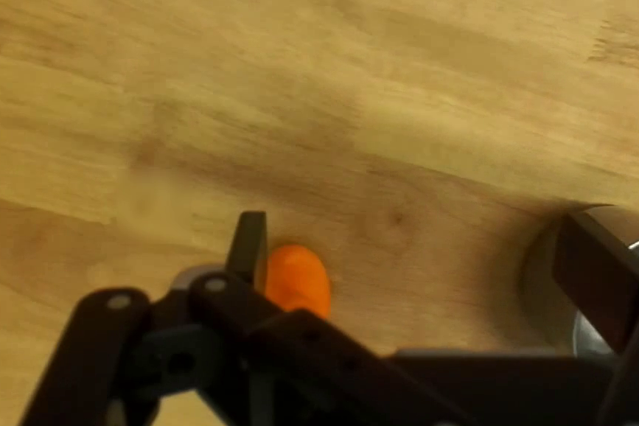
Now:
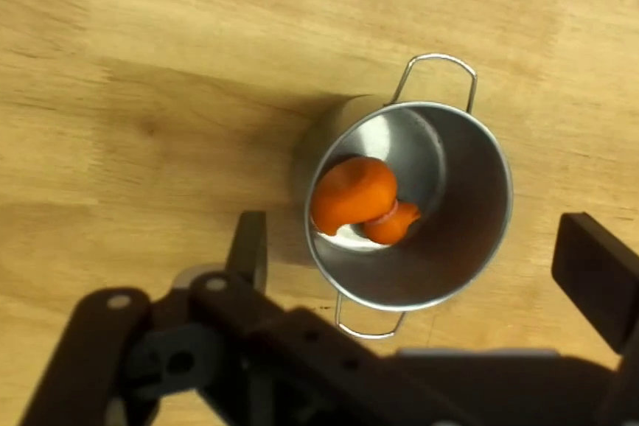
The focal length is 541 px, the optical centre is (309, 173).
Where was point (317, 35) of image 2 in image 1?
[560, 145]
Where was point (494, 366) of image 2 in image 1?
on the gripper
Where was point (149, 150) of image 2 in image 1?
[393, 237]
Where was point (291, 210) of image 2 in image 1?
[517, 305]
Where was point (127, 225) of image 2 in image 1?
[364, 303]
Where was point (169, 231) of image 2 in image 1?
[399, 313]
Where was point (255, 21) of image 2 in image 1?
[505, 129]
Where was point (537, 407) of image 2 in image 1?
on the gripper
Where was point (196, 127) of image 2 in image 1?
[438, 220]
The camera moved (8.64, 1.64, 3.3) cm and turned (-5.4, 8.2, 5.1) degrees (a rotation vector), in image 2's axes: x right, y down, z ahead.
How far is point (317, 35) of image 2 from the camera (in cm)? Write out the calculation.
In image 1: (560, 145)
Lens distortion: small
Without the rotation = (560, 145) rotated by (5.4, -8.2, -5.1) degrees = (468, 78)
Disparity in x = 468 − 317 = 151 px
Pixels from centre = 468 − 309 = 159 px
Depth = (focal length × move right − pixels from centre × move ahead) / disparity = (541 × 8.64 − 159 × 3.3) / 151 = (4674.24 − 524.7) / 151 = 4149.54 / 151 = 27.5 cm
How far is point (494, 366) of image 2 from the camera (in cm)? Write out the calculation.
In image 1: it moves with the camera, so can't triangulate
Depth ≈ 9.3 cm
